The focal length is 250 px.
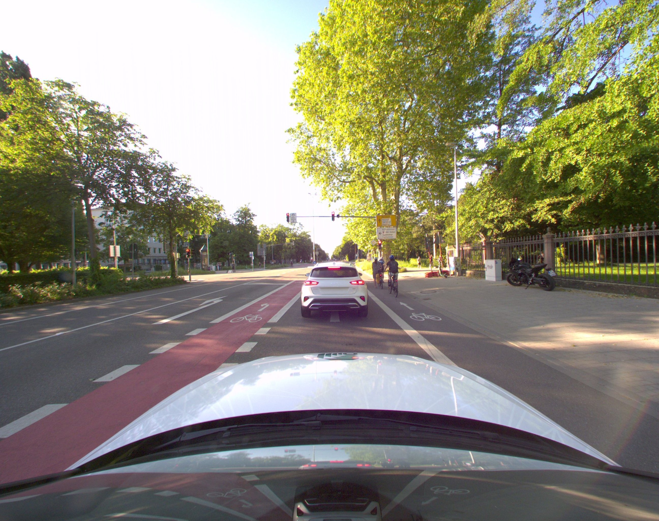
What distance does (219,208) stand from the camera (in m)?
23.1

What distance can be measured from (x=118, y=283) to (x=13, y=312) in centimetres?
625

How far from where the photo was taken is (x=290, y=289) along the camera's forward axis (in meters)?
13.3

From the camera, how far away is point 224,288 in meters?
14.6

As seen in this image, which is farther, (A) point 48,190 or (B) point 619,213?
(B) point 619,213

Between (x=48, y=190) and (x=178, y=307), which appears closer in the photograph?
(x=178, y=307)

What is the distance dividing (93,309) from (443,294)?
13090mm

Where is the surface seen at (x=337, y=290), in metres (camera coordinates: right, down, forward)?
(0.09, 0.78, 6.21)

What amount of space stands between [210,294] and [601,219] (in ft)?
101

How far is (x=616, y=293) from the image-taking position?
725cm

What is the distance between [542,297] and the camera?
7.64 metres

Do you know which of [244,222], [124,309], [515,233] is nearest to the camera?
[124,309]

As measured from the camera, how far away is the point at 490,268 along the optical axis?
40.5 feet

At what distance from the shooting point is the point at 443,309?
7550 millimetres

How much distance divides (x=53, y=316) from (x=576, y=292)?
16971 millimetres

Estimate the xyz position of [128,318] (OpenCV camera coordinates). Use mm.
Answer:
(-5837, 1659, 6992)

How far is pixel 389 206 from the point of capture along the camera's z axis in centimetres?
2338

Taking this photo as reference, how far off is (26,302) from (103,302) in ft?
10.6

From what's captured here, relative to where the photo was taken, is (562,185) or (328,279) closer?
(328,279)

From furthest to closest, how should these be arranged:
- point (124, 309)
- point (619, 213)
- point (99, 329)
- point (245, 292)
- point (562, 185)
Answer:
point (619, 213), point (245, 292), point (124, 309), point (562, 185), point (99, 329)

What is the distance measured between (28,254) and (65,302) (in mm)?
12957

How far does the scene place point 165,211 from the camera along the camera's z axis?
783 inches

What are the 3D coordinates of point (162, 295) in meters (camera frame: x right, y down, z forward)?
(-8.62, 1.83, 12.40)
